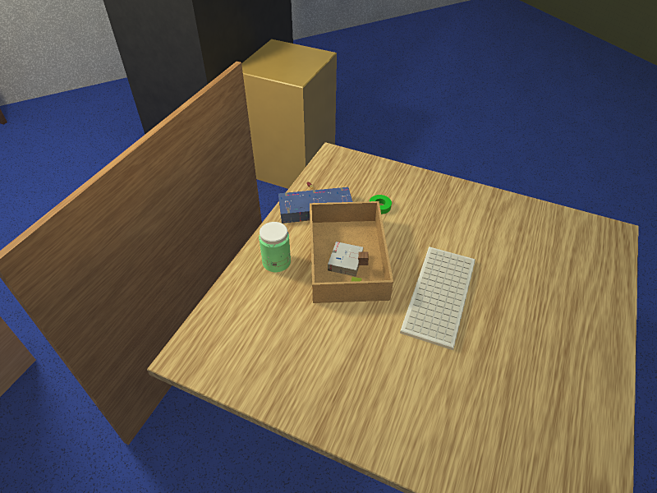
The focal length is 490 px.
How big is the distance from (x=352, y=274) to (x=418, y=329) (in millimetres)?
234

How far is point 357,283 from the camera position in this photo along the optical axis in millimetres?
1204

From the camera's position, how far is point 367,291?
1.229m

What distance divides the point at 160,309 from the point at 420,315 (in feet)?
3.058

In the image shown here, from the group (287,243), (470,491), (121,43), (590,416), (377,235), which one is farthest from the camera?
(121,43)

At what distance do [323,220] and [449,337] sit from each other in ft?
1.668

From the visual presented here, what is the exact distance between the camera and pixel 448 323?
119.3 centimetres

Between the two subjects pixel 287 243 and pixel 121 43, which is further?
pixel 121 43

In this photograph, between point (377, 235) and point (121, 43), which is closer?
point (377, 235)

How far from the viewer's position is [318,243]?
1395 mm

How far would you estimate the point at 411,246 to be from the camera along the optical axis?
1.394 meters

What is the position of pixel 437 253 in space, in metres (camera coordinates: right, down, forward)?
(0.301, 0.019, 1.356)

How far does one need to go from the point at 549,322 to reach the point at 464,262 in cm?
25.9

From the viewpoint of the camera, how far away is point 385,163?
1657 millimetres

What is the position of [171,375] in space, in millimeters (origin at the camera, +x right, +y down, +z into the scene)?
(-357, 293, 1111)

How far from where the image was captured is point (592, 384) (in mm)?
1103

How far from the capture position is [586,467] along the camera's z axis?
3.207ft

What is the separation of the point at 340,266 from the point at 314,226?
0.196 m

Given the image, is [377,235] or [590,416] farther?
[377,235]

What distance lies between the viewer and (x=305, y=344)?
1.169 m

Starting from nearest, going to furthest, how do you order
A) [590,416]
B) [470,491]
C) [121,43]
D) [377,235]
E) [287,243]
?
1. [470,491]
2. [590,416]
3. [287,243]
4. [377,235]
5. [121,43]

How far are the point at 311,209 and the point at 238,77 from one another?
623mm

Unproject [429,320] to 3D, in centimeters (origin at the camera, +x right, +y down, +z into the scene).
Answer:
(24.8, 18.2, 119.8)
